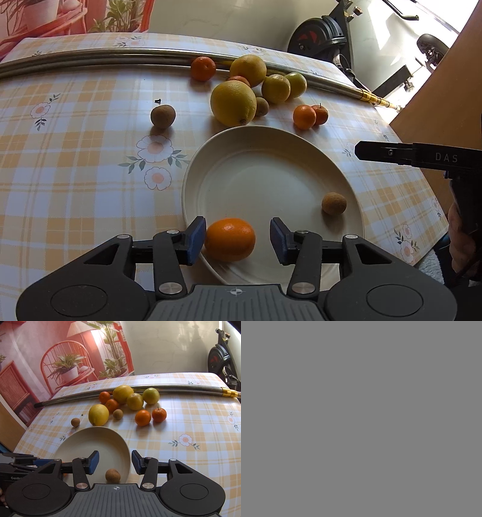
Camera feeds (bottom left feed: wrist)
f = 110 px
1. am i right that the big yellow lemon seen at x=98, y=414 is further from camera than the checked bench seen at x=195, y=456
yes
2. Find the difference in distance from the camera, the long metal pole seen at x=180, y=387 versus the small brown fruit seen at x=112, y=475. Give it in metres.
0.103
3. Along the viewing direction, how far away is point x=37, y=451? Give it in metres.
0.324
